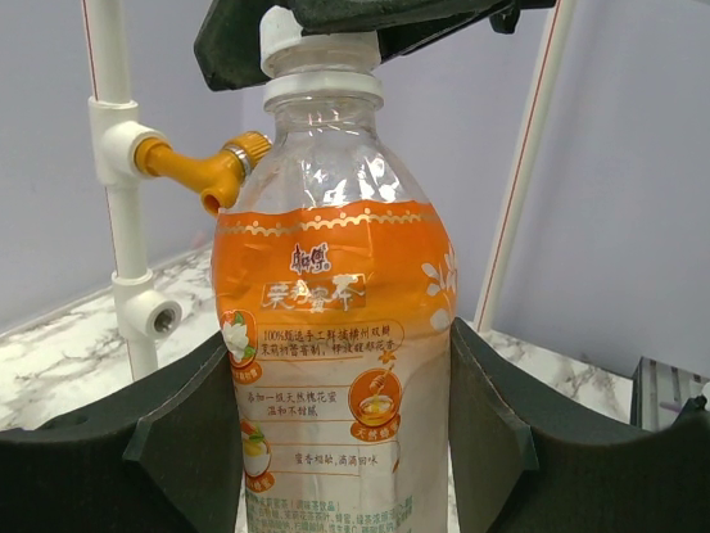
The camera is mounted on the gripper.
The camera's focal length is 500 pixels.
| nearer of the point at <461, 200> and the point at <58, 432> | The point at <58, 432> |
| nearer of the point at <494, 421> and the point at <538, 279> | The point at <494, 421> |
| nearer of the point at <105, 233> and the point at <381, 188> | The point at <381, 188> |
| camera-to-point at <155, 447> distance | 78 millimeters |
| the point at <538, 279> ↔ the point at <155, 447> distance | 753 millimeters |
